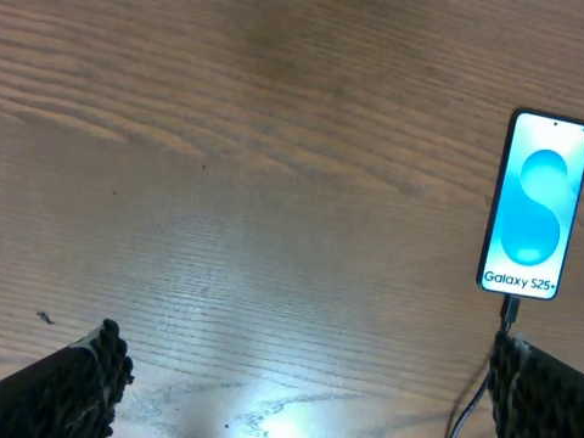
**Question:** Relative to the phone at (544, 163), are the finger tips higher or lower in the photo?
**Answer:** lower

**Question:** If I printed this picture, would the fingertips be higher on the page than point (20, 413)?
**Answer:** yes

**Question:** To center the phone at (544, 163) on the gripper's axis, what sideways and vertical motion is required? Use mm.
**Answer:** right 200 mm, down 33 mm

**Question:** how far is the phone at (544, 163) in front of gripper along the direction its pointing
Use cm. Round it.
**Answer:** approximately 25 cm

